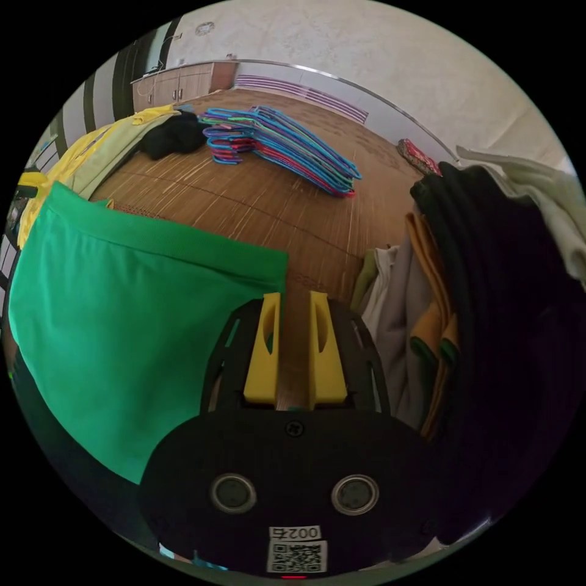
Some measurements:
Tell me how far into the scene pixel (353, 291) sits, measured from the camera. Measure in cm. Roughly is fine. Leave out the unit. 29
Let me know the depth of pixel (177, 351). Measure in cm. Roughly is fine. Leave out the unit. 16
Which of pixel (277, 215) or pixel (284, 407) is the shorter distance from the camera? pixel (284, 407)
Work out how far pixel (257, 184) is from the camera's viewpoint. Measure in cm. Roughly is fine. Leave out the unit. 32
distance from pixel (277, 215) to pixel (413, 365) (cm)? Roughly is fine. Leave out the unit. 31
Along the viewing direction, how far away is pixel (404, 320) (cm)? Roughly is fine. Leave out the unit. 18
